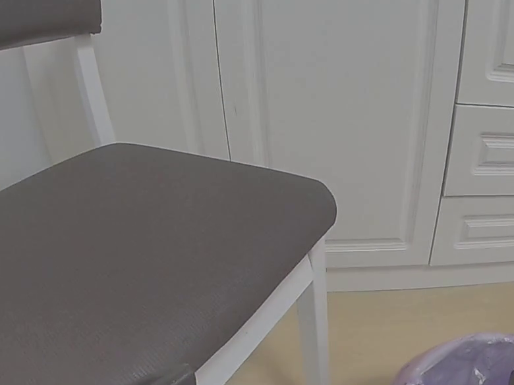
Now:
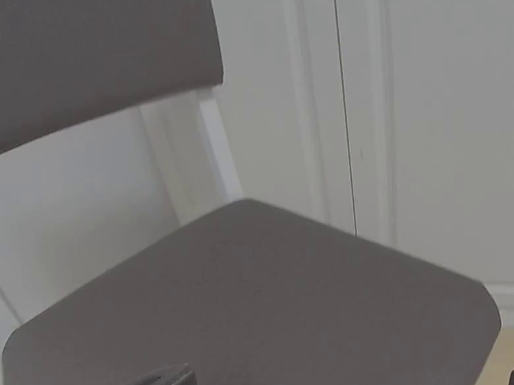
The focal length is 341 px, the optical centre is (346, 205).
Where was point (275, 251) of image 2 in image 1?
[131, 171]
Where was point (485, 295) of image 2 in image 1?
[324, 188]
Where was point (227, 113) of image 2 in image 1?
[103, 65]
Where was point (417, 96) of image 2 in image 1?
[285, 49]
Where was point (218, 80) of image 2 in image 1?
[96, 27]
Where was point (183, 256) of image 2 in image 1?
[46, 182]
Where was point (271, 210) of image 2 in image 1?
[138, 146]
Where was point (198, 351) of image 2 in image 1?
[38, 241]
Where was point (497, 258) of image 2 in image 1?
[376, 213]
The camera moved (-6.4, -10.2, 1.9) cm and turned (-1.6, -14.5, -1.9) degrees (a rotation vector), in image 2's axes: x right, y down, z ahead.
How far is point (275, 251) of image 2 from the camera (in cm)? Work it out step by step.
Same point in image 1: (131, 171)
Lens distortion: too large to triangulate
Depth by eye ~ 35.3 cm
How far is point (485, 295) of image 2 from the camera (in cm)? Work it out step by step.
Same point in image 1: (324, 188)
Lens distortion: too large to triangulate
Depth by eye ~ 27.9 cm
